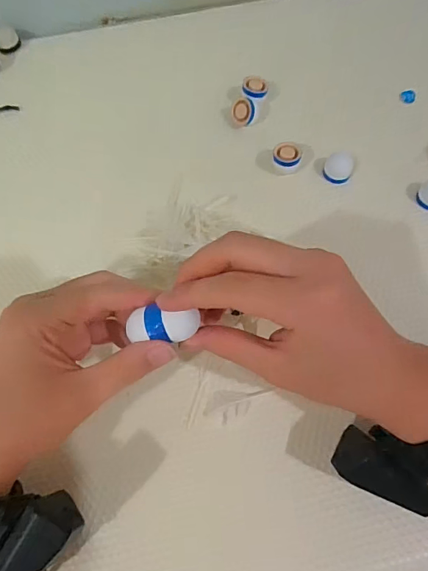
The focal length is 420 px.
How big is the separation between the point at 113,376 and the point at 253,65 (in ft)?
1.273

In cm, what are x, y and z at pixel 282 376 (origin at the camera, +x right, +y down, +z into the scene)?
(3.9, 5.1, 23.5)

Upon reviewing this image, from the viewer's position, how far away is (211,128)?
46.6 cm

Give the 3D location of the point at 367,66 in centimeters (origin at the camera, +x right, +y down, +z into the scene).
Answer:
(17.2, -24.5, 46.6)

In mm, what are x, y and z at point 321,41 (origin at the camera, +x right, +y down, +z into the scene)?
(122, -278, 474)

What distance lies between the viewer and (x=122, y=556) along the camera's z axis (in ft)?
0.953

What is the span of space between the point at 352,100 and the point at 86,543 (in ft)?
1.562

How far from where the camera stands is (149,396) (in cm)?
33.1

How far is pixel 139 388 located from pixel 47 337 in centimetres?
11.3

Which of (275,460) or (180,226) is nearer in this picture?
(275,460)

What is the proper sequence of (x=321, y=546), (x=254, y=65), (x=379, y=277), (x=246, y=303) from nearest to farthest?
(x=246, y=303), (x=321, y=546), (x=379, y=277), (x=254, y=65)

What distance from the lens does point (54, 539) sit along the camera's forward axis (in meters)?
0.238

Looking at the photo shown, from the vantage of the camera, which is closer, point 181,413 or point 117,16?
point 181,413

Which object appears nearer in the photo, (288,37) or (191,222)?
(191,222)

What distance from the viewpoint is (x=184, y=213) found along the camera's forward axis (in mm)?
388

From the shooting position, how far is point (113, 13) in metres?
0.506

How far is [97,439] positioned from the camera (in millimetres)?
322

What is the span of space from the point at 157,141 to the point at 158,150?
0.010 meters

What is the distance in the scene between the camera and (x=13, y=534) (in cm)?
24.1

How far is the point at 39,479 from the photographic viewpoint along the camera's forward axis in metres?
0.307

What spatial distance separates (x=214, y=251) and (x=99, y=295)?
0.250ft

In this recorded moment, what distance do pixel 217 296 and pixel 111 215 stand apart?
0.276m

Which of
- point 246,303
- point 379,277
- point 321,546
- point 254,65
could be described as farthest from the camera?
point 254,65
